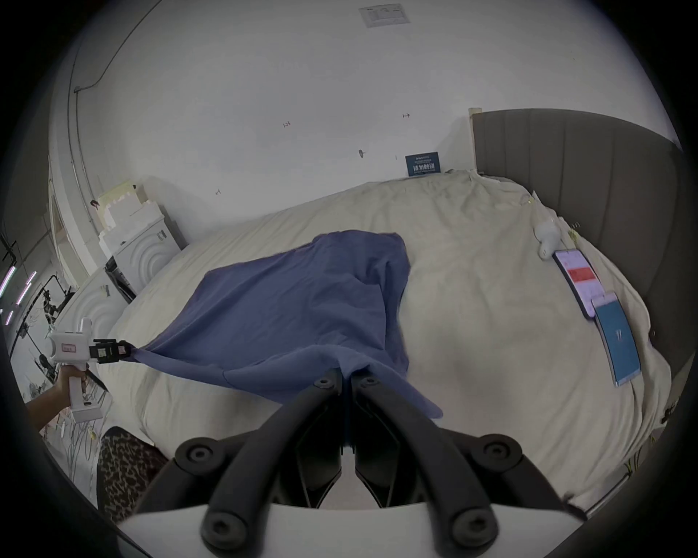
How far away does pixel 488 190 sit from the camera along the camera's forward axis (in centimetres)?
54.1

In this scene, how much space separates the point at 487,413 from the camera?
0.531ft

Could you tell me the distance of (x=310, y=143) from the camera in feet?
3.07

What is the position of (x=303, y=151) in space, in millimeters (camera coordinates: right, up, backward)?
(-248, 695, -964)

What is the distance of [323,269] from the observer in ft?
1.22

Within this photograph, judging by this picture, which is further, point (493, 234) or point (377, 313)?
point (493, 234)

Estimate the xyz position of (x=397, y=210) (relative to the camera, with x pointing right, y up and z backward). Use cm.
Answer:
(14.9, 21.5, -60.4)

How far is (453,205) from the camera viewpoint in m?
0.53

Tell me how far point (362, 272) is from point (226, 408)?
1.056ft

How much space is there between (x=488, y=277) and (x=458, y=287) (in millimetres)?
60

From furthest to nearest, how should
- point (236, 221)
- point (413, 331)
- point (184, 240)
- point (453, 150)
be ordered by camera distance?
point (184, 240), point (236, 221), point (453, 150), point (413, 331)

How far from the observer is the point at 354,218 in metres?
0.64

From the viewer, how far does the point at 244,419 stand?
0.23 meters

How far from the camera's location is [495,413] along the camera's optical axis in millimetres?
158

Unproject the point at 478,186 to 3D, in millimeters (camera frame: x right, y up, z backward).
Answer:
(446, 323, -581)

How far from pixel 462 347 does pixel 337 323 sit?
172mm

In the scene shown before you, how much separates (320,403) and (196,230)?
1.84 meters

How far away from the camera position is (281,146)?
0.95 meters

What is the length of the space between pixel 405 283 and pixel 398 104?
0.97 meters

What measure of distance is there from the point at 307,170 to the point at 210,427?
1.17 metres

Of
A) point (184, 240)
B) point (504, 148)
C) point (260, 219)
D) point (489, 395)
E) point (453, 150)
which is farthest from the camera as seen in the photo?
point (184, 240)

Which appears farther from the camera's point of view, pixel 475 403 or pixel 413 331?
pixel 413 331
